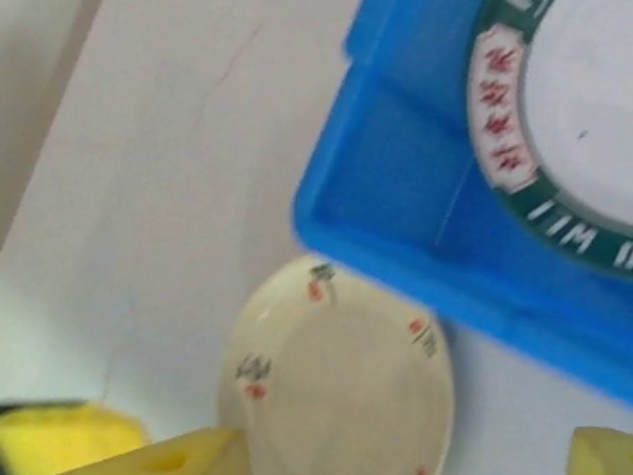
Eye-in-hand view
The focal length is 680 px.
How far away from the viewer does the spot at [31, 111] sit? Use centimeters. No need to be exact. 65 centimeters
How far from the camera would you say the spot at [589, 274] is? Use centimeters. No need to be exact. 28 centimeters
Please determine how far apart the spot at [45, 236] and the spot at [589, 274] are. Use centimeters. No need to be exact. 44 centimeters
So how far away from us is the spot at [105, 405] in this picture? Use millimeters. 477 millimeters
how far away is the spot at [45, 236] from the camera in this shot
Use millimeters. 569 millimeters
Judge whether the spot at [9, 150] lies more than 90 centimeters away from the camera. no
